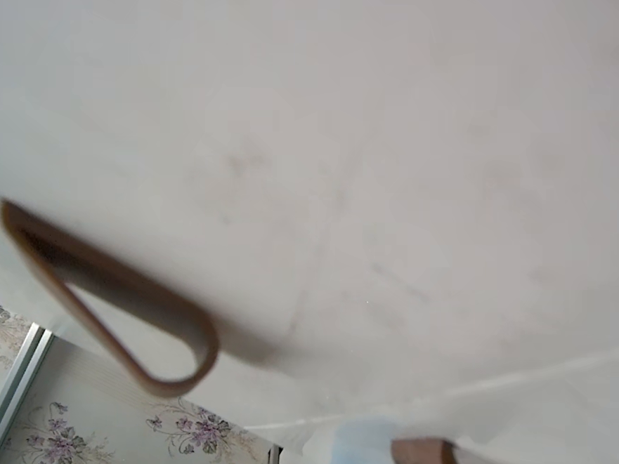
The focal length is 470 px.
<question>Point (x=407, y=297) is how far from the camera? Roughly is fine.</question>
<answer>~0.05 m</answer>
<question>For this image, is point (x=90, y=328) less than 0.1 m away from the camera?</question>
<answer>yes</answer>
